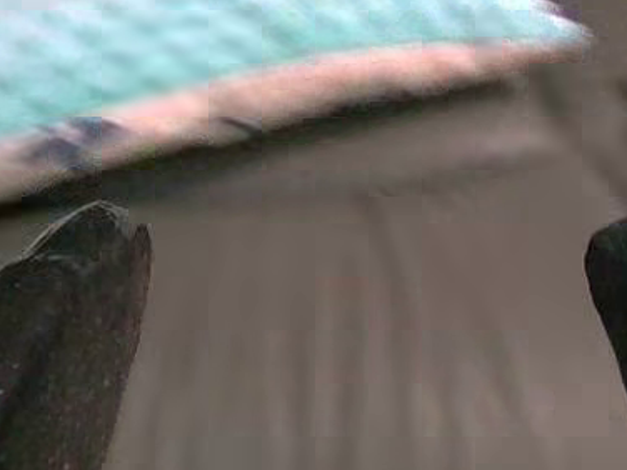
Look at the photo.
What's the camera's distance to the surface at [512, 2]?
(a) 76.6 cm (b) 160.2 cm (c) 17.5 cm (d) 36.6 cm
(d) 36.6 cm
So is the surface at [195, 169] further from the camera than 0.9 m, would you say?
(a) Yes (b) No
(b) No
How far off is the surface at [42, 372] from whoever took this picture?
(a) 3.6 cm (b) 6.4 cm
(b) 6.4 cm
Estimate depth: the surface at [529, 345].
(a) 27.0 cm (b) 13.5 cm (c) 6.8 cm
(a) 27.0 cm
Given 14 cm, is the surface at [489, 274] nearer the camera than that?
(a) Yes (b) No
(b) No
